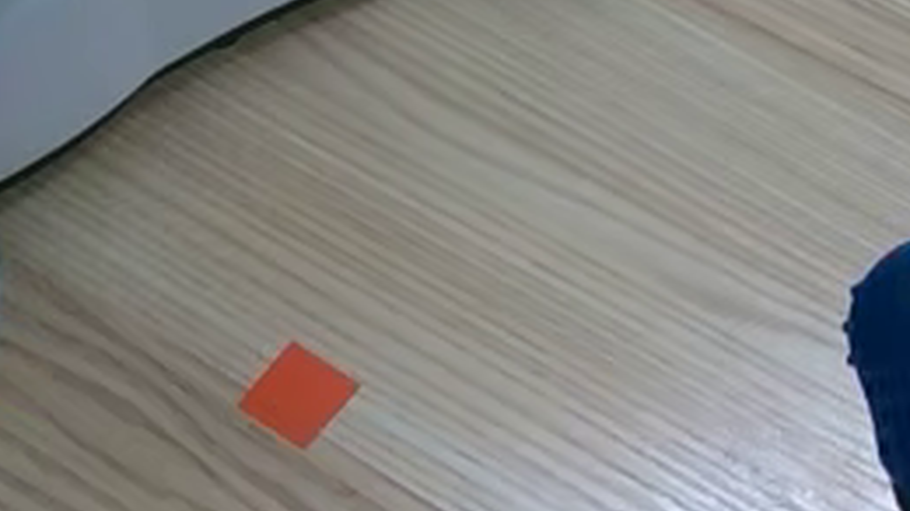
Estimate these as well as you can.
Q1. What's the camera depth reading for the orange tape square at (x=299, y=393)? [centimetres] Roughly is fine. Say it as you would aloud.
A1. thirty-one centimetres

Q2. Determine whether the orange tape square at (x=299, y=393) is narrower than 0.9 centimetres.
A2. no

